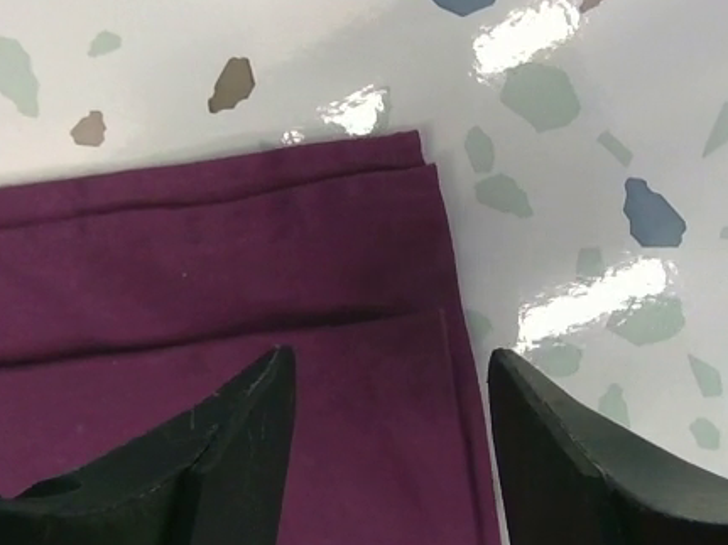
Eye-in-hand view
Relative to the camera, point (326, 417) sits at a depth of nineteen centimetres.
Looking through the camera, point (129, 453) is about nine centimetres away.
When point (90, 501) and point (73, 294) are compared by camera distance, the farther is point (73, 294).
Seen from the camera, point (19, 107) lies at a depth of seventeen centimetres.
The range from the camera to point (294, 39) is sixteen centimetres.
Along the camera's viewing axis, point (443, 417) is eighteen centimetres out.
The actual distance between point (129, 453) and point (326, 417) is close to ten centimetres.
